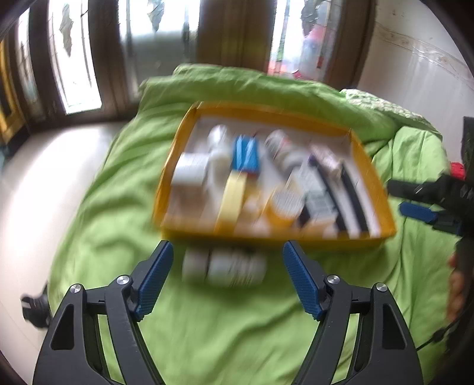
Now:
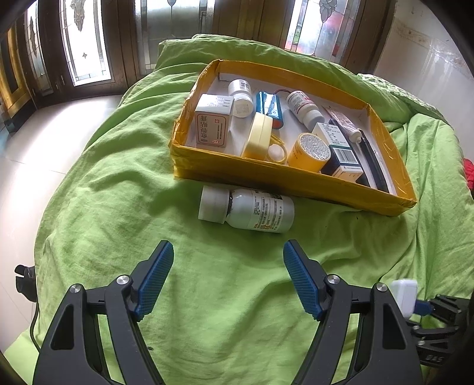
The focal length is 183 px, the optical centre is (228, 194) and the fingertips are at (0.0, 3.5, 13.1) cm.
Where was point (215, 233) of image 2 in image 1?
[198, 289]
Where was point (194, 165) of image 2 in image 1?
[176, 233]
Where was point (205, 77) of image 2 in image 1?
[184, 127]
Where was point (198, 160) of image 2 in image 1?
[178, 230]
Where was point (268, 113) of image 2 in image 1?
[244, 166]
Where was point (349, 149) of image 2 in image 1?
[324, 193]
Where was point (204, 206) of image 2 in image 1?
[186, 270]
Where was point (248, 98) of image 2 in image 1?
[225, 152]
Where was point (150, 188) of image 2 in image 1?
[139, 253]
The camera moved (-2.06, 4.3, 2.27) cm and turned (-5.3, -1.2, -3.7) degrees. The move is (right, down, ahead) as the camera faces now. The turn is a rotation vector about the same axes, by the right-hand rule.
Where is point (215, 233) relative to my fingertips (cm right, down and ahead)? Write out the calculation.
Match in image 1: (198, 289)
Lens distortion: too large to triangulate
Depth by eye: about 14.7 cm
Right of the camera = (x - centre x) * depth / focal length = (215 - 228) * 14.7 / 183 = -1.0 cm
Down from the camera = (y - centre y) * depth / focal length = (233 - 194) * 14.7 / 183 = 3.1 cm
Offset = (right, down, depth) - fingertips = (-1.0, 3.1, 14.7) - (0.0, 3.5, 13.1) = (-1.0, -0.4, 1.6) cm
Would the fingertips close on that exact spot? no
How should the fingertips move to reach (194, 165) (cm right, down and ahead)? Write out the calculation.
Match in image 1: (176, 233)
Lens distortion: small
Without the rotation = (176, 233) rotated by (5.3, 1.2, 3.7) degrees = (179, 212)
Parallax in y = 212 - 165 = 47 px
Pixels from centre = 212 - 194 = 18 px
Depth = (focal length * move down - pixels from centre * move ahead) / parallax = (183 * 4.3 - 18 * 2.27) / 47 = (786.9 - 40.86) / 47 = 746.04 / 47 = 15.9 cm
Right of the camera = (x - centre x) * depth / focal length = (194 - 228) * 15.9 / 183 = -3.0 cm
Down from the camera = (y - centre y) * depth / focal length = (165 - 194) * 15.9 / 183 = -2.5 cm
Offset = (right, down, depth) - fingertips = (-3.0, -2.5, 15.9) - (0.0, 3.5, 13.1) = (-3.0, -6.0, 2.8) cm
Would the fingertips close on that exact spot? no
